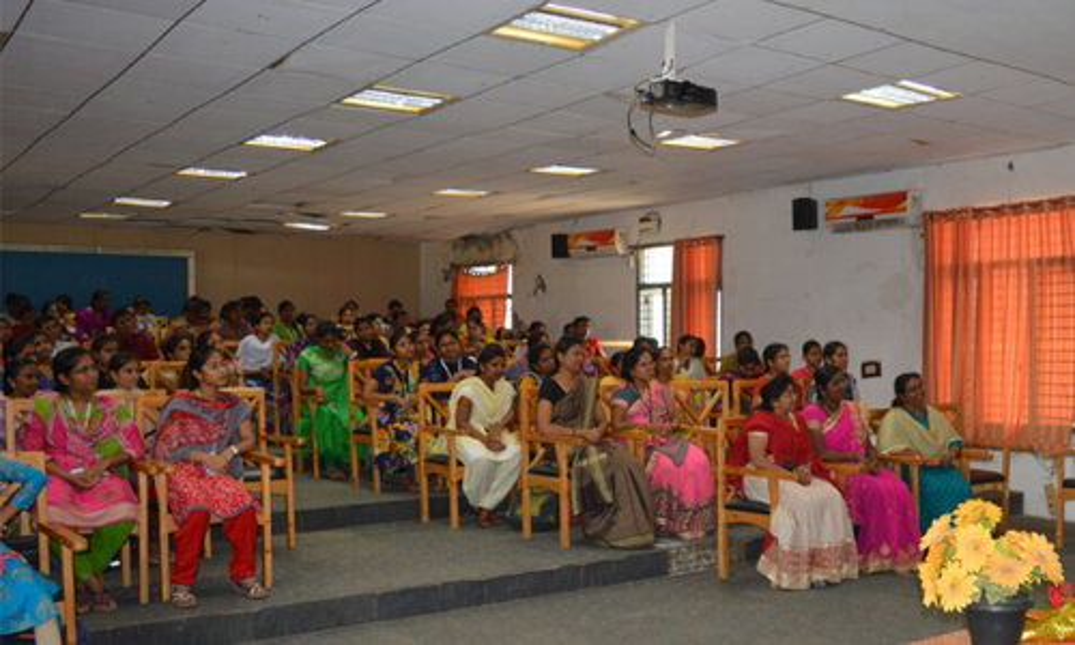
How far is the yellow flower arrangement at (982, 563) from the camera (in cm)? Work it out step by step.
Edge pixels: (917, 570), (1064, 570)
Actual size ≈ 30.0 cm
Size in the image = 1064 - 917 = 147 px
Focal length ≈ 1040 px
Depth = focal length × actual size / size in the image = 1040 × 30.0 / 147 = 212.2 cm
